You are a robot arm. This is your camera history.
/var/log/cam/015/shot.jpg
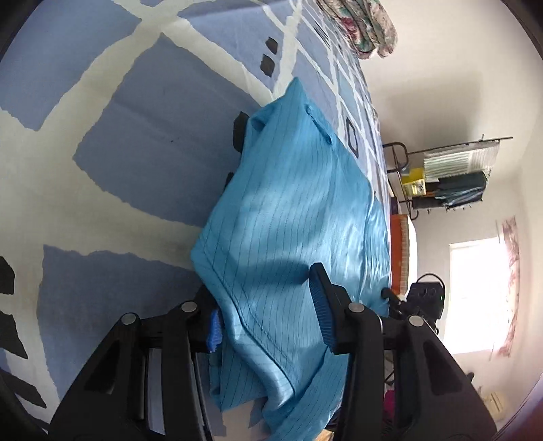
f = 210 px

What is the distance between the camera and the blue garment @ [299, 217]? It's about 125 mm away.
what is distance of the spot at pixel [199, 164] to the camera It's 114 mm away.
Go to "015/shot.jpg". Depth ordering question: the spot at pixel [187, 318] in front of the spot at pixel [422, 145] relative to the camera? Yes.
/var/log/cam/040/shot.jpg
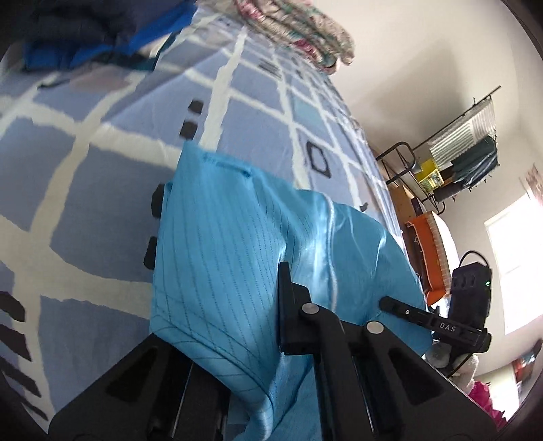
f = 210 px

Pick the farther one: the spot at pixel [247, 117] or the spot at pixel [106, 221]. The spot at pixel [247, 117] is deeper.
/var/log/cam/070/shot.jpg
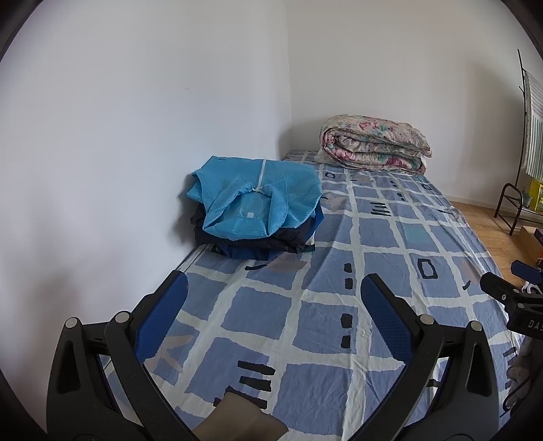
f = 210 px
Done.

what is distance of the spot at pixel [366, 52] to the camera Estimated at 1129 mm.
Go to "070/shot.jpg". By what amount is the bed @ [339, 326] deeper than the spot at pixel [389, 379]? by 124 mm
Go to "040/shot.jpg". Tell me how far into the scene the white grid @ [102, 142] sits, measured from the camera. Somewhere near 147 mm.
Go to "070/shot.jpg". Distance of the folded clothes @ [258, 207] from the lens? I'd estimate 472 mm.
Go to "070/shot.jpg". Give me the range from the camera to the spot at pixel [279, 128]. 1306 mm or so.
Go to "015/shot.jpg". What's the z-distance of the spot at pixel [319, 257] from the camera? The spot at pixel [319, 257] sits about 139 mm away.
